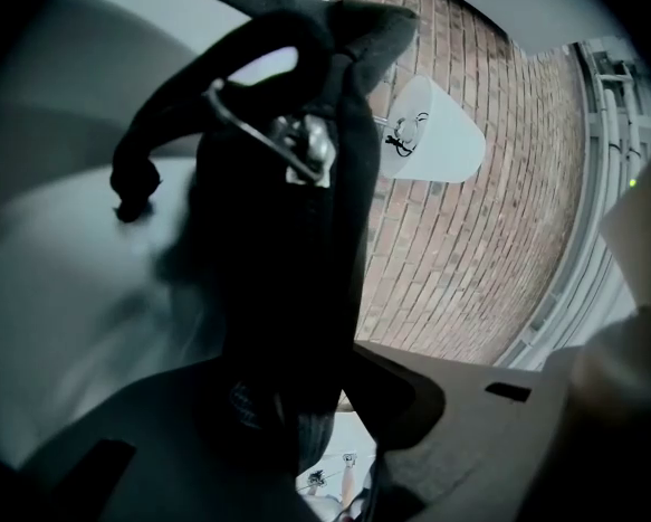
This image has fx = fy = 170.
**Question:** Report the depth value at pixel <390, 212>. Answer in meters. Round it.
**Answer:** The camera is 0.46 m from pixel <390, 212>.

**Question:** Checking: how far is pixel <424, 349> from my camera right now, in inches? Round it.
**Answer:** 29 in from the camera.

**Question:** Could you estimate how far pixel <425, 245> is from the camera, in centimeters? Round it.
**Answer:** 50 cm or so.

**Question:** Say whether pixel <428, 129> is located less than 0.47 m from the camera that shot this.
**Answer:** Yes.

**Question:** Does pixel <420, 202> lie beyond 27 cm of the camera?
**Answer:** Yes.

